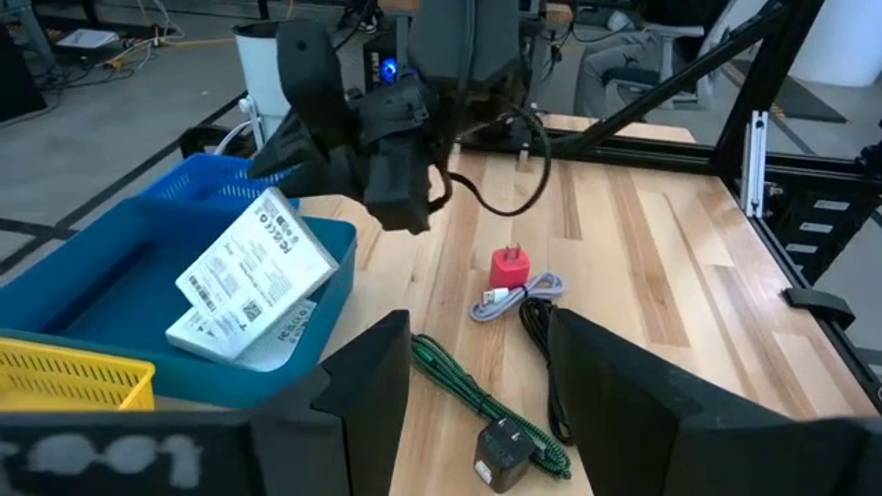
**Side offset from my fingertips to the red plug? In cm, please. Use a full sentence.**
Centering the tool tip on the red plug calls for a sideways translation of 5.5 centimetres to the right.

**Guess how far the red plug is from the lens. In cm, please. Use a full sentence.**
The red plug is at a depth of 44.8 centimetres.

